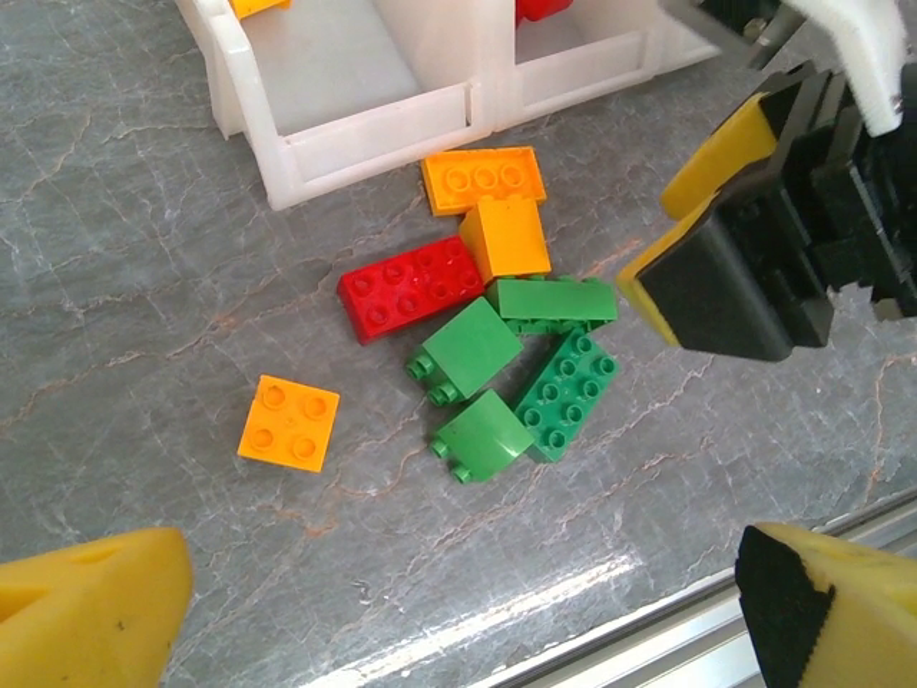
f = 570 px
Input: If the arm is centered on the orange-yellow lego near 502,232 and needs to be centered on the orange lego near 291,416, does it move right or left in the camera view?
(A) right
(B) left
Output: (B)
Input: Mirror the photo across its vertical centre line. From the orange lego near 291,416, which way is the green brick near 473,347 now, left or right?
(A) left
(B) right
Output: (A)
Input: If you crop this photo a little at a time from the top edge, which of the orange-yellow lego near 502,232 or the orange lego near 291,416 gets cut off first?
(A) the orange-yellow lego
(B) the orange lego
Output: (A)
